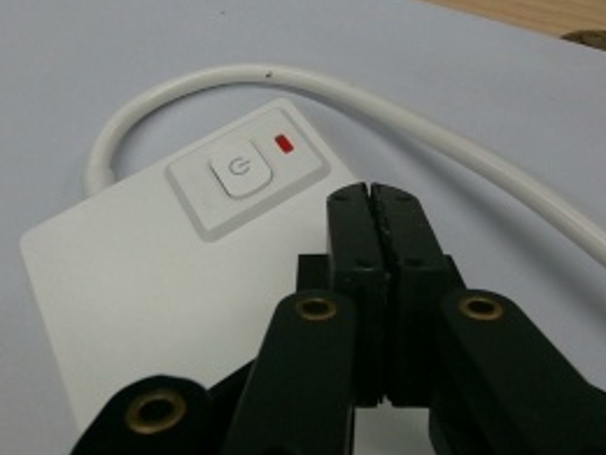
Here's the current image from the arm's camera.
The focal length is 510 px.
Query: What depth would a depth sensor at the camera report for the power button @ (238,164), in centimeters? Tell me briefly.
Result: I'd say 13.7 cm.
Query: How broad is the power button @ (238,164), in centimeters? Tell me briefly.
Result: Something like 1.3 cm.
